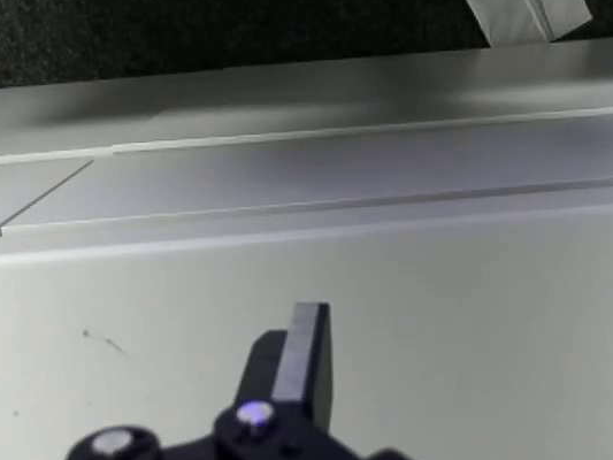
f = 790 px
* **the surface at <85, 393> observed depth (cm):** 39
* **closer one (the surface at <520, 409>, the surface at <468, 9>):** surface at <520, 409>
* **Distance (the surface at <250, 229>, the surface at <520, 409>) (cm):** 16
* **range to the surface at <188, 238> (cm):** 37
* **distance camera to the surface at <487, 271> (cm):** 35
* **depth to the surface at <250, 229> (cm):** 37
